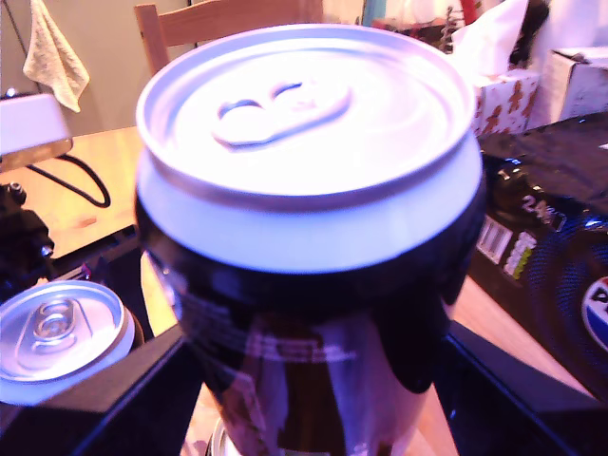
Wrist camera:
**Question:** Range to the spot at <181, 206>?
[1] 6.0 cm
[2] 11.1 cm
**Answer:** [1]

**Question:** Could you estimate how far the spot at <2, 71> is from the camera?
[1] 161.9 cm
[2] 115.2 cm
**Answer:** [1]

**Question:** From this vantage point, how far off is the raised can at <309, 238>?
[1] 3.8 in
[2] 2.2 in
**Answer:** [2]

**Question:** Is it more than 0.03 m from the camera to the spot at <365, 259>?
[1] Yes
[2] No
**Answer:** [1]

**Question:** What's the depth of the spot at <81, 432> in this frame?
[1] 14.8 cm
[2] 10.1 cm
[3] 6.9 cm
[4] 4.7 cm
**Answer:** [3]

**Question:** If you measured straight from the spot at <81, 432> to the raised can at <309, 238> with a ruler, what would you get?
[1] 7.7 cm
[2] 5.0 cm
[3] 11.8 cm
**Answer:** [2]

